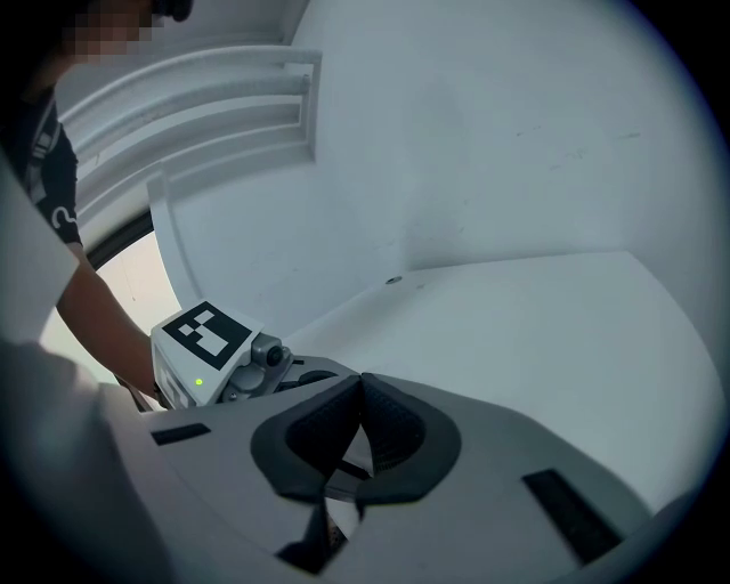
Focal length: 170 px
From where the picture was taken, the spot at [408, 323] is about 33 cm away.
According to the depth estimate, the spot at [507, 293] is 27 cm from the camera.
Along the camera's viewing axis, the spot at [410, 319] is 34 cm out.
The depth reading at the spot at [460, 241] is 51 cm.
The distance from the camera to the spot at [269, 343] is 12 cm.
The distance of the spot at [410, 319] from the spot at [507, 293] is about 20 cm.
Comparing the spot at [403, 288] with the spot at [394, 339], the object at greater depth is the spot at [403, 288].
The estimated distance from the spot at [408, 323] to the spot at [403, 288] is 22 cm.
